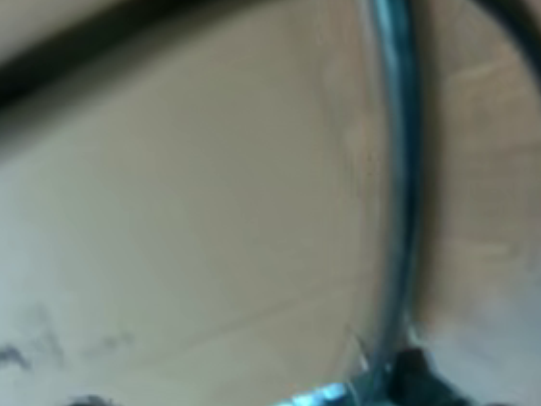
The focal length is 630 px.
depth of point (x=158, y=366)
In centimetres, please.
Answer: Approximately 96.4 centimetres.
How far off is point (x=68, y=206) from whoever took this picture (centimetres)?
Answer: Approximately 96.4 centimetres.
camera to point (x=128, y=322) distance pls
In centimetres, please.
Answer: Approximately 96.4 centimetres.
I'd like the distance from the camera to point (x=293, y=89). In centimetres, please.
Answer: Approximately 101.7 centimetres.
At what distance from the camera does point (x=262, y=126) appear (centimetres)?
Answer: Approximately 100.9 centimetres.
